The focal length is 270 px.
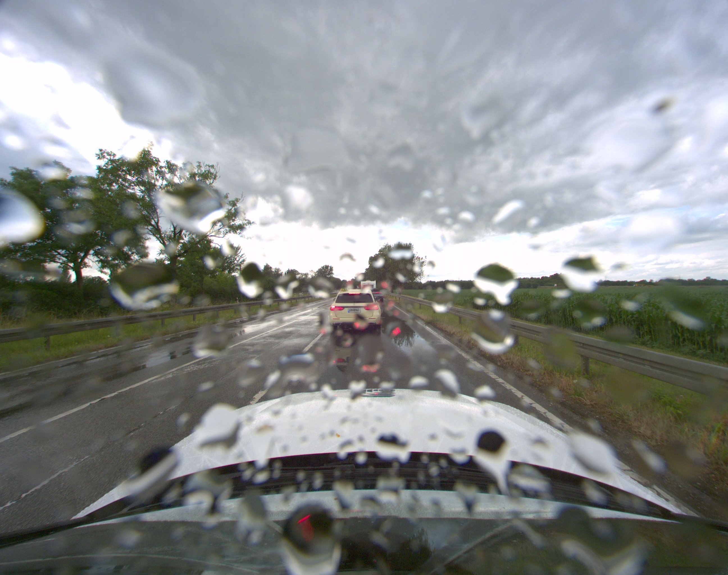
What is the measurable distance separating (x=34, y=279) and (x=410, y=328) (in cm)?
2943

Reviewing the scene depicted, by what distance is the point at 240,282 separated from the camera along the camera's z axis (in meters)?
47.4

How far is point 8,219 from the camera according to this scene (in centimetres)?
1879

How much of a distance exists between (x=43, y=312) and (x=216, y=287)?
20166mm

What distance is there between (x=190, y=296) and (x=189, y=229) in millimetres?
22724

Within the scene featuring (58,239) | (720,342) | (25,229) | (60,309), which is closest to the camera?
(720,342)

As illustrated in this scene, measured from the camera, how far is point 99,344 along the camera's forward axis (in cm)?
821

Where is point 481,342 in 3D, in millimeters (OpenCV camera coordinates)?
(2841, 1402, 6896)

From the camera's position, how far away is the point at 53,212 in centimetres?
2317

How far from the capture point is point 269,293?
53.6 meters

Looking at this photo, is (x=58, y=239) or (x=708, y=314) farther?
(x=58, y=239)

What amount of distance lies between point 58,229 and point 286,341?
24664 mm

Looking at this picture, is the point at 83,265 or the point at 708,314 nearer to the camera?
the point at 708,314

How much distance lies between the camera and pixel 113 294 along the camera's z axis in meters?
26.4

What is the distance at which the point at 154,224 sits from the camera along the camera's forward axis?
61.5 ft

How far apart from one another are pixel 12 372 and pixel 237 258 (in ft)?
182

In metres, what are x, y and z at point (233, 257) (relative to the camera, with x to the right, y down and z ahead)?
(-27.84, -5.66, 55.96)

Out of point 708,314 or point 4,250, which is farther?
point 4,250

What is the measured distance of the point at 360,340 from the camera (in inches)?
348

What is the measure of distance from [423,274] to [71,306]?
50127 millimetres

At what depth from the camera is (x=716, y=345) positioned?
8.54 meters

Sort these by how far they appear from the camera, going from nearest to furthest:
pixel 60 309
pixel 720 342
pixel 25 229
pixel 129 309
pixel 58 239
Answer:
pixel 720 342 → pixel 25 229 → pixel 58 239 → pixel 60 309 → pixel 129 309

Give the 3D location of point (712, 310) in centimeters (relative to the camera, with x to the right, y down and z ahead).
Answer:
(1145, 81, 909)
